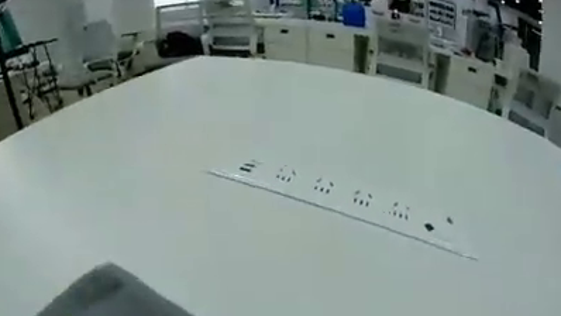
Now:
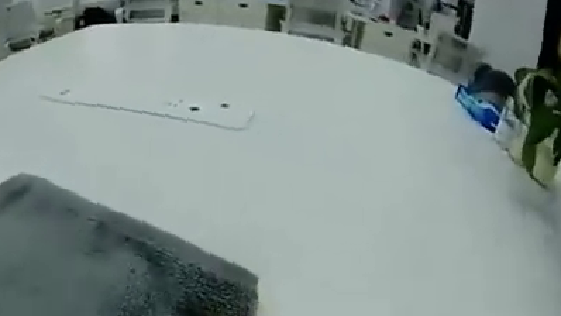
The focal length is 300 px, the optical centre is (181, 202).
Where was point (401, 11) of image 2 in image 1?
[478, 42]
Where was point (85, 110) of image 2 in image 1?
[302, 209]
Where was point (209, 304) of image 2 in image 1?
out of view
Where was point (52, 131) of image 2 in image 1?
[275, 245]
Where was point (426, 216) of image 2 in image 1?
out of view
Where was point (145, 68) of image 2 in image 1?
[327, 137]
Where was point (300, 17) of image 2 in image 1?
[387, 50]
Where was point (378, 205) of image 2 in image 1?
out of view
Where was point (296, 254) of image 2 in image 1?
out of view
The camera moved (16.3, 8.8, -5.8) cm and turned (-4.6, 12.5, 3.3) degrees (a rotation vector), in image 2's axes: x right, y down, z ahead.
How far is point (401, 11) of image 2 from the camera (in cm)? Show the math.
Same point in image 1: (478, 42)
Lens distortion: too large to triangulate
Estimated depth ~ 187.9 cm
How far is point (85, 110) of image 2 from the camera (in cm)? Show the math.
Same point in image 1: (302, 209)
Lens distortion: too large to triangulate
Estimated depth ~ 32.7 cm
